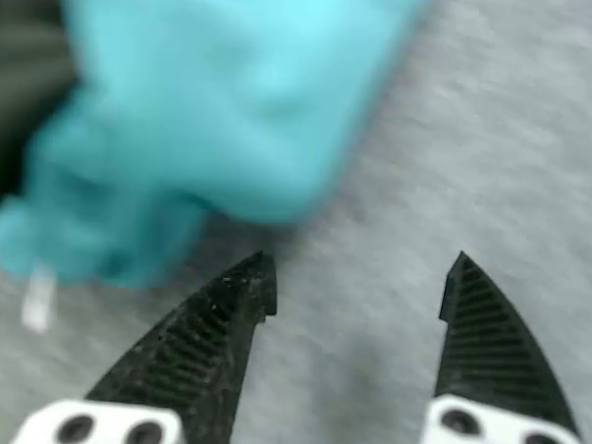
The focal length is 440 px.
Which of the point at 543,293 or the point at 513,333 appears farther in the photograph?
the point at 543,293

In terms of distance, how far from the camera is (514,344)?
94mm

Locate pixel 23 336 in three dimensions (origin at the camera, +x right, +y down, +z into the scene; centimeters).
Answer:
(-9.7, 4.1, 15.7)

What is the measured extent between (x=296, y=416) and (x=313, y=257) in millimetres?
59

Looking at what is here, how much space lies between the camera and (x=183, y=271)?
0.163 meters

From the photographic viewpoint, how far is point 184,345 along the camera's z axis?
9.6cm

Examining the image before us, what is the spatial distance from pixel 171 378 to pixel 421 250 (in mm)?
116

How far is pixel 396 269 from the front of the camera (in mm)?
173

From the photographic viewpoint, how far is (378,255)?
0.172m

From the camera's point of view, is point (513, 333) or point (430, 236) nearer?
point (513, 333)

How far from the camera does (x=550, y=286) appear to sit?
18.0 cm

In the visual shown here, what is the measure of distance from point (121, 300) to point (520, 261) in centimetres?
15.4

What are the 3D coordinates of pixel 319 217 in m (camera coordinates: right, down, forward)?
(0.009, -0.002, 0.170)

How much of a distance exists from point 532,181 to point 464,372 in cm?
12.0

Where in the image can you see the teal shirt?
(221,117)

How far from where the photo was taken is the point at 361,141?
0.173 meters

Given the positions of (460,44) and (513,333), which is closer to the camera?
(513,333)

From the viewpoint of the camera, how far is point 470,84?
180mm
